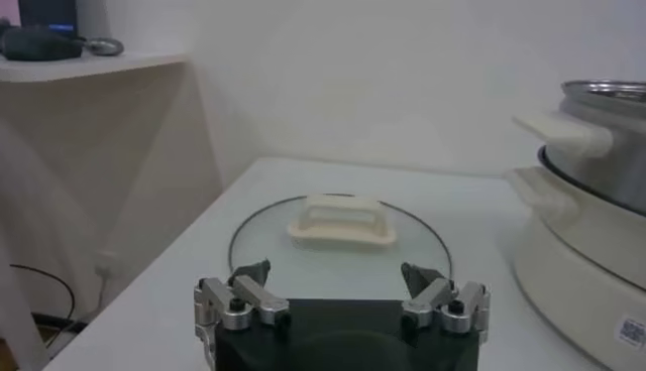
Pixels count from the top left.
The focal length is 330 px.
**Question:** Is it the case that the spot at pixel (171, 234) is closer to the camera than the white handle at (341, 221)? Write 1 for yes and 0 for no.
**Answer:** 0

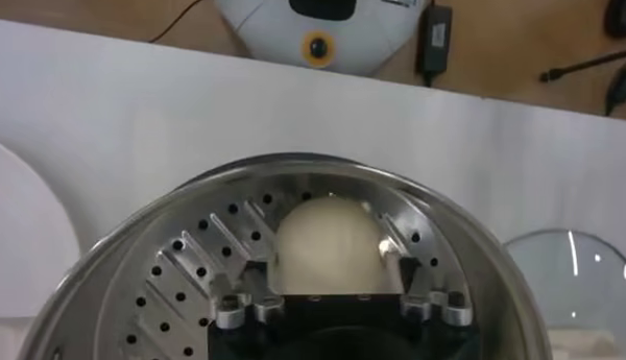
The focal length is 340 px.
**Question:** Is it the case that the spot at pixel (412, 219) is closer to the camera than the spot at pixel (465, 133)? Write 1 for yes and 0 for no.
**Answer:** 1

